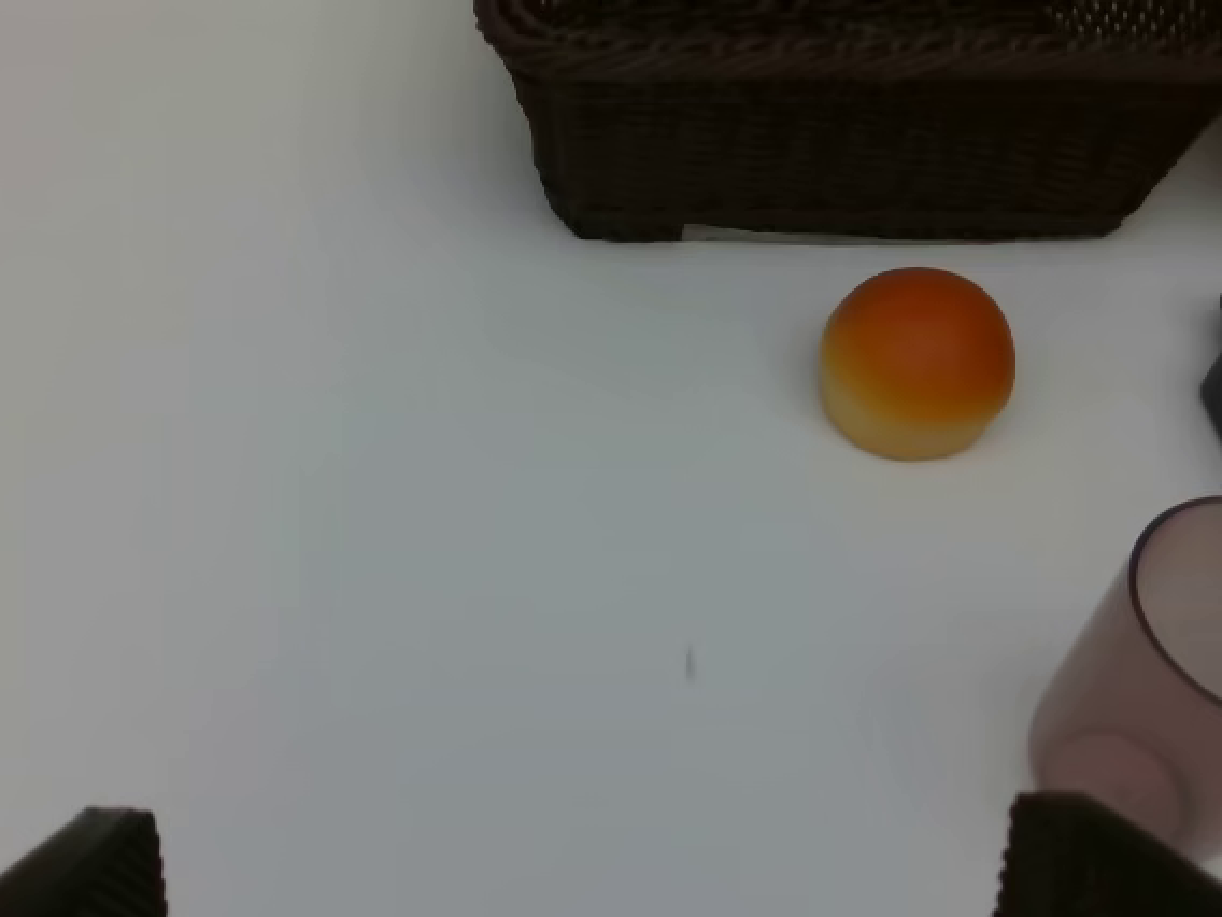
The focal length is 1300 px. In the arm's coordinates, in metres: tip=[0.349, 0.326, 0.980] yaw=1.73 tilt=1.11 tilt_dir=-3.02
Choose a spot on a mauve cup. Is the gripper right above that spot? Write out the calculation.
Mauve cup: pixel (1128, 720)
Where the gripper would land: below the image
Offset right in the image ≈ 0.153 m
Offset up in the image ≈ 0.115 m
Image right, in the arm's axes = (cos(yaw), sin(yaw)) = (cos(1.73), sin(1.73)) = (-0.159, 0.987)
Image up, in the arm's axes = (-sin(yaw), cos(yaw)) = (-0.987, -0.159)
Move = offset right × image right + offset up × image up = 0.153 × (-0.159, 0.987) + 0.115 × (-0.987, -0.159) = (-0.138, 0.133) m
Target = tip + move = (0.349, 0.326) + (-0.138, 0.133) = (0.211, 0.459) m
Length of the move = √((-0.138)² + 0.133²) = 0.192 m
Lined up (within 0.02 m)? 0.192 ≥ 0.02, so no
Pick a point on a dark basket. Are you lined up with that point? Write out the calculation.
Dark basket: pixel (979, 119)
Where the gripper would land: below the image
Offset right in the image ≈ 0.160 m
Offset up in the image ≈ 0.346 m
Image right, in the arm's axes = (cos(yaw), sin(yaw)) = (cos(1.73), sin(1.73)) = (-0.159, 0.987)
Image up, in the arm's axes = (-sin(yaw), cos(yaw)) = (-0.987, -0.159)
Move = offset right × image right + offset up × image up = 0.160 × (-0.159, 0.987) + 0.346 × (-0.987, -0.159) = (-0.367, 0.103) m
Target = tip + move = (0.349, 0.326) + (-0.367, 0.103) = (-0.018, 0.429) m
Length of the move = √((-0.367)² + 0.103²) = 0.381 m
Lined up (within 0.02 m)? 0.381 ≥ 0.02, so no
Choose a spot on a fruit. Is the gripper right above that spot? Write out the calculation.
Fruit: pixel (917, 356)
Where the gripper would land: below the image
Offset right in the image ≈ 0.136 m
Offset up in the image ≈ 0.270 m
Image right, in the arm's axes = (cos(yaw), sin(yaw)) = (cos(1.73), sin(1.73)) = (-0.159, 0.987)
Image up, in the arm's axes = (-sin(yaw), cos(yaw)) = (-0.987, -0.159)
Move = offset right × image right + offset up × image up = 0.136 × (-0.159, 0.987) + 0.270 × (-0.987, -0.159) = (-0.288, 0.091) m
Target = tip + move = (0.349, 0.326) + (-0.288, 0.091) = (0.061, 0.417) m
Length of the move = √((-0.288)² + 0.091²) = 0.302 m
Lined up (within 0.02 m)? 0.302 ≥ 0.02, so no
